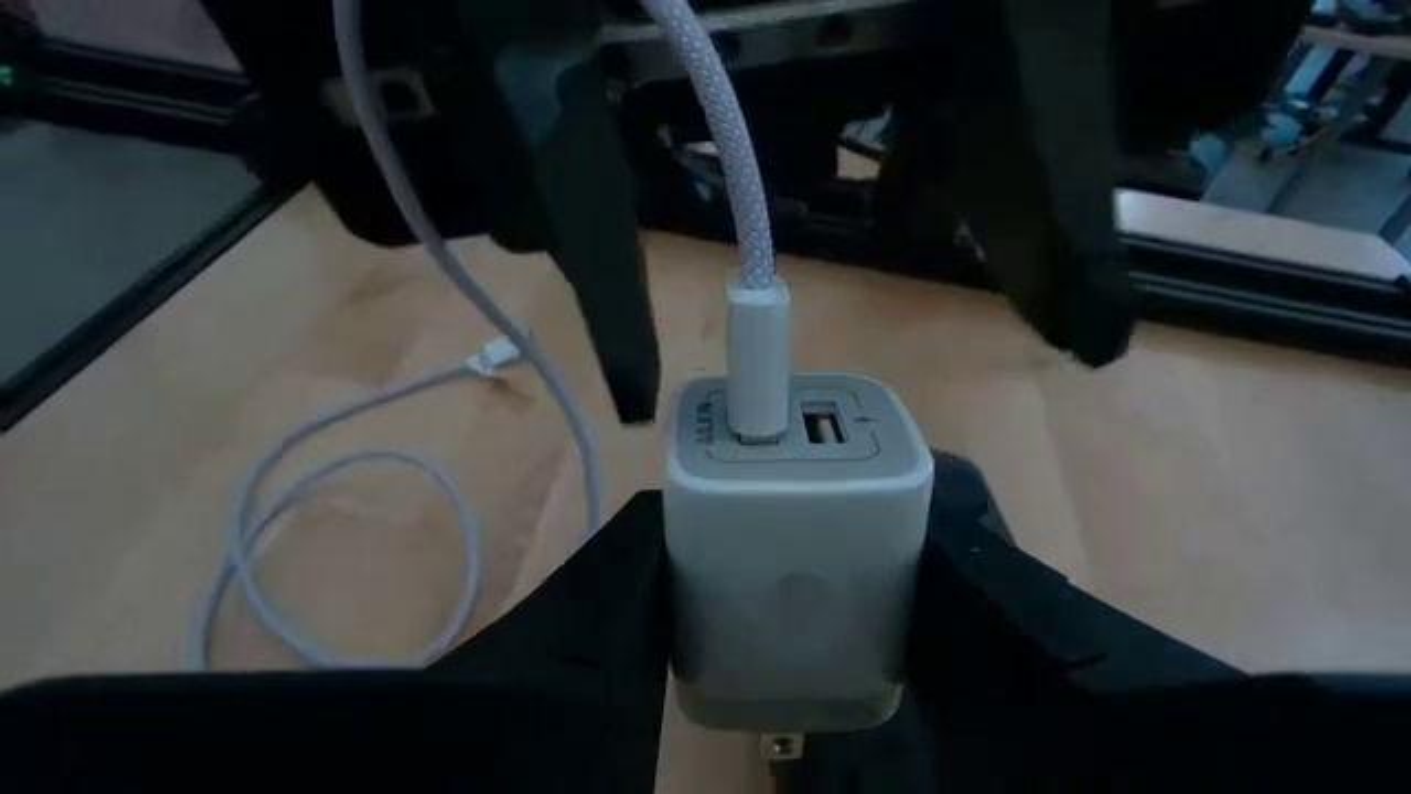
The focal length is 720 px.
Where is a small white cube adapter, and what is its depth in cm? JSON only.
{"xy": [785, 561], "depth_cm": 7.9}
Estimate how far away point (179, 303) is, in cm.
33.1
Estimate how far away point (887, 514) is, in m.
0.08
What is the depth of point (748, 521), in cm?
7.7
